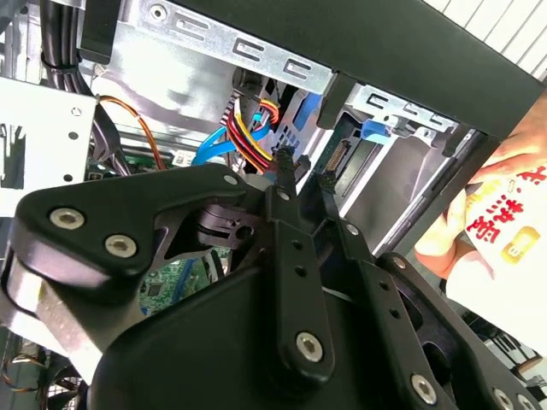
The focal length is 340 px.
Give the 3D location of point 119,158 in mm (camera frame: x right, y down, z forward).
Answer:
(-100, -30, 222)

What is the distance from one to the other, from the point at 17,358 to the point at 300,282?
397 millimetres

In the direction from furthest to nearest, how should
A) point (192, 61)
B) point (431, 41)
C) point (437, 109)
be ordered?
point (192, 61) > point (437, 109) > point (431, 41)

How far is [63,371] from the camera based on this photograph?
34.0 centimetres

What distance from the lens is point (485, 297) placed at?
0.657 m

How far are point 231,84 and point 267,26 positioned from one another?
19.2 cm

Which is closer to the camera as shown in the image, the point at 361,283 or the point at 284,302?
the point at 284,302

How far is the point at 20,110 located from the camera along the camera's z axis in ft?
0.383

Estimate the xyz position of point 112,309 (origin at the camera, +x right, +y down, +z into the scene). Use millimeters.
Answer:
(-32, 21, 68)

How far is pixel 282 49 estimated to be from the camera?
0.127 metres

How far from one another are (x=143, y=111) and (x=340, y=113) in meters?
0.185

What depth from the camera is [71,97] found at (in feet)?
0.393

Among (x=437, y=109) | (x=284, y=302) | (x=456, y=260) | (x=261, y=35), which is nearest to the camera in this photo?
(x=284, y=302)

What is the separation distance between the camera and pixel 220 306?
72 mm

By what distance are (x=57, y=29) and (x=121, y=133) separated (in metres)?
0.183

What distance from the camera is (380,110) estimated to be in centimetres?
16.4

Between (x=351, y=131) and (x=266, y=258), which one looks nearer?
(x=266, y=258)

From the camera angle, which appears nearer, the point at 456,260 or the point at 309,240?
the point at 309,240

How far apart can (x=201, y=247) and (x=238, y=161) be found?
16.3 centimetres

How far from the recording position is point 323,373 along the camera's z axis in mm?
62

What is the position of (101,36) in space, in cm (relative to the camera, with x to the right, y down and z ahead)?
(-5.3, -5.2, 10.5)

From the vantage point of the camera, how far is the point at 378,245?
0.246m
